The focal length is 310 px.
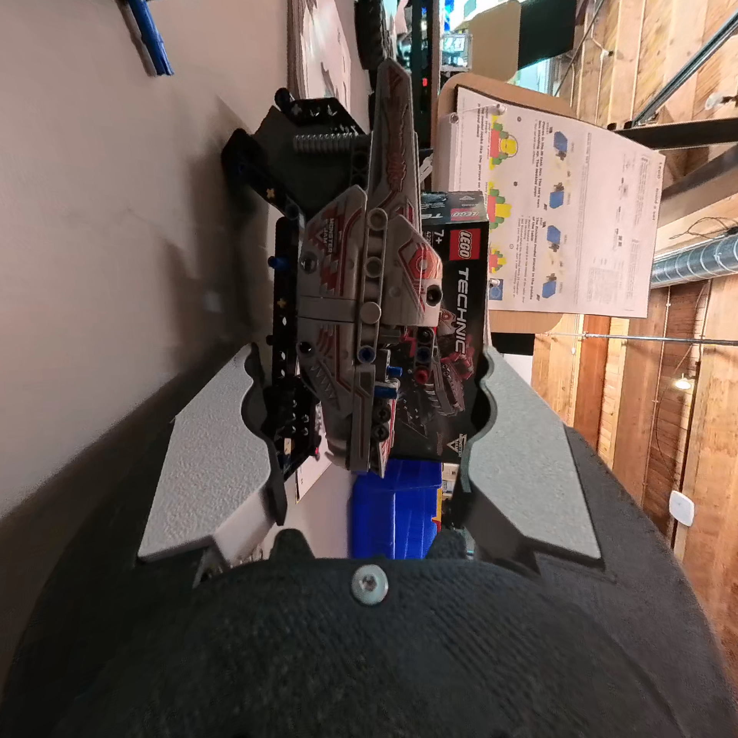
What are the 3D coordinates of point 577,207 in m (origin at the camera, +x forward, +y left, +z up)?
(0.479, -0.322, 0.250)

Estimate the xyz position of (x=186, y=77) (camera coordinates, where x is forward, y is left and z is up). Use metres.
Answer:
(0.112, 0.066, 0.106)

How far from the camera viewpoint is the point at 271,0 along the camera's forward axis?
0.545ft

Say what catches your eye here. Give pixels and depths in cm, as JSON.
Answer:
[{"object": "printed sheet", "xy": [559, 219], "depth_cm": 47.1}]

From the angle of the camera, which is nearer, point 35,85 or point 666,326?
point 35,85

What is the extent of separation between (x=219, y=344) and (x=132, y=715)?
0.379 feet

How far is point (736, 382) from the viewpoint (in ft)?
8.47

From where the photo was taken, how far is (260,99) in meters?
0.16

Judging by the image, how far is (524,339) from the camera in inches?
60.28

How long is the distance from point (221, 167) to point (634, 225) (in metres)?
0.68

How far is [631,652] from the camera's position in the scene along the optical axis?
4.6 centimetres

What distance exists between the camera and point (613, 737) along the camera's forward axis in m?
0.04

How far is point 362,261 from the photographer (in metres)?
0.11

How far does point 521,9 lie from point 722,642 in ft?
16.72

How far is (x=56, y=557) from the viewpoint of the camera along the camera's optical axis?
7.7 centimetres

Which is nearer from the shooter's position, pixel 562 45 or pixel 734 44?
pixel 562 45

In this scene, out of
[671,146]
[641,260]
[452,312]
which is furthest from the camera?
[671,146]

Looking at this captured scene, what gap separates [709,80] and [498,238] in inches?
201.46
